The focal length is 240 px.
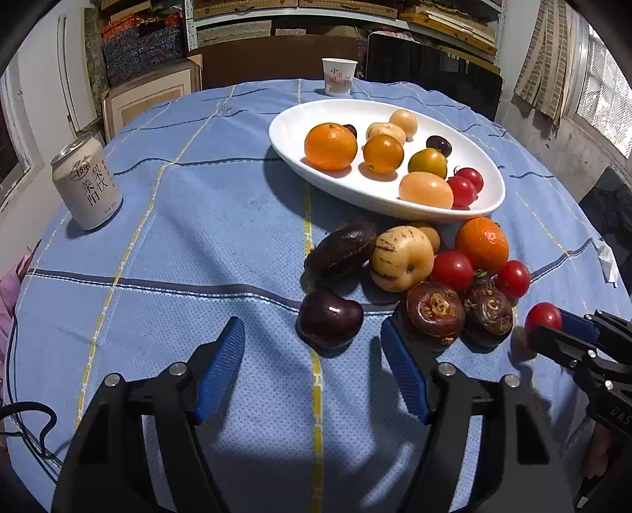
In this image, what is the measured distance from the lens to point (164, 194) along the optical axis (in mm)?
198

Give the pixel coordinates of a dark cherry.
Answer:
[330,317]

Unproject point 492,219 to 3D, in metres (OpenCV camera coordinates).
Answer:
(0.188, -0.042, 0.200)

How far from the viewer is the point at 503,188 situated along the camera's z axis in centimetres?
17.6

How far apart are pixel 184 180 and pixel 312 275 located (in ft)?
0.560

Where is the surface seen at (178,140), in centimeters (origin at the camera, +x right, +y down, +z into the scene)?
(-19.2, -17.3, 28.1)

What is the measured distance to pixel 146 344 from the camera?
11.7 cm

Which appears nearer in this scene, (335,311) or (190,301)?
(335,311)

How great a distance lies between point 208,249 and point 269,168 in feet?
0.379

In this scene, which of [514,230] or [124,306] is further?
[514,230]

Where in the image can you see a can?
[87,183]

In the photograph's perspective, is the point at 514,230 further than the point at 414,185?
Yes

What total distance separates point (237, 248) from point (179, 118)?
37.7 centimetres

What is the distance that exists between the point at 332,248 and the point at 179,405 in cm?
10.1

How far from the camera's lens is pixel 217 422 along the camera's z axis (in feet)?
0.314

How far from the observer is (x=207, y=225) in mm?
169

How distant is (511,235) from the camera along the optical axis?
0.601 ft

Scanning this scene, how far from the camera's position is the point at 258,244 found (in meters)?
0.165

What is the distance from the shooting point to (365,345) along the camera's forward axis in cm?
12.6
